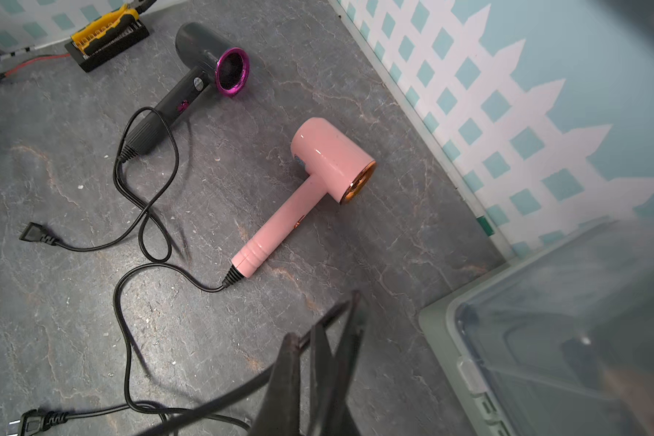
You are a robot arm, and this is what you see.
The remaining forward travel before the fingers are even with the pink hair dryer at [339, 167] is 10.0 inches.
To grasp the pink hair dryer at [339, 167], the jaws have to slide right.
